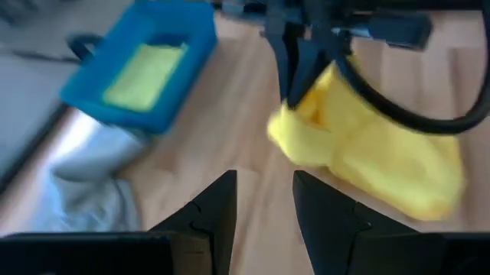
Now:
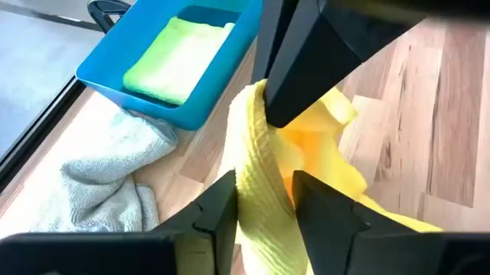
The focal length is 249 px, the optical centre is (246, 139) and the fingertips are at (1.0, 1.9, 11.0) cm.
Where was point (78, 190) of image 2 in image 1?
[68, 187]
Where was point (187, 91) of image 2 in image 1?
[154, 100]
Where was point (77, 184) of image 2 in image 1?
[67, 183]
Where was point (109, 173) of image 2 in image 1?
[93, 172]
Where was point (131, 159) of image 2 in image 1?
[111, 159]
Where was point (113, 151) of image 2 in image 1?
[96, 154]
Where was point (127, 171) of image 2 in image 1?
[108, 169]
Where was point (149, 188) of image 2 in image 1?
[127, 181]
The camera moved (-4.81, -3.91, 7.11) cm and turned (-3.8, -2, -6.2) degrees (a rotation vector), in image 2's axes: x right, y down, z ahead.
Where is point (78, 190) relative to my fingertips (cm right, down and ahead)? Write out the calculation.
Match in image 1: (68, 187)
Lens distortion: small
Without the rotation = (68, 187) rotated by (3.8, 2, 6.2) degrees = (79, 151)
Parallax in y = 151 - 190 = -39 px
Pixels from centre = 151 - 139 = 12 px
Depth = (focal length * move down - pixels from centre * move ahead) / parallax = (249 * (-3.91) - 12 * 7.11) / (-39) = (-973.59 - 85.32) / (-39) = -1058.91 / (-39) = 27.2 cm
Right of the camera: about -18.6 cm
Down from the camera: about 5.6 cm
Offset = (right, down, depth) - fingertips = (-18.6, 5.6, 27.2) - (1.0, 1.9, 11.0) = (-19.6, 3.7, 16.2) cm
Between the fingers? no
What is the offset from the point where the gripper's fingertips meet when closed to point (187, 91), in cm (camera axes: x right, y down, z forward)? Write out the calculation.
Match in image 1: (154, 100)
Lens distortion: small
Without the rotation = (154, 100) rotated by (3.8, 2, 6.2) degrees = (168, 74)
Parallax in x = 168 - 187 = -19 px
Pixels from centre = 168 - 246 = -78 px
Depth = (focal length * move right - pixels from centre * move ahead) / parallax = (249 * (-4.81) - (-78) * 7.11) / (-19) = (-1197.69 - (-554.58)) / (-19) = -643.11 / (-19) = 33.8 cm
Right of the camera = (x - centre x) * depth / focal length = (187 - 246) * 33.8 / 249 = -8.0 cm
Down from the camera = (y - centre y) * depth / focal length = (91 - 139) * 33.8 / 249 = -6.5 cm
Offset = (right, down, depth) - fingertips = (-8.0, -6.5, 33.8) - (1.0, 1.9, 11.0) = (-9.0, -8.4, 22.8) cm
Between the fingers? no
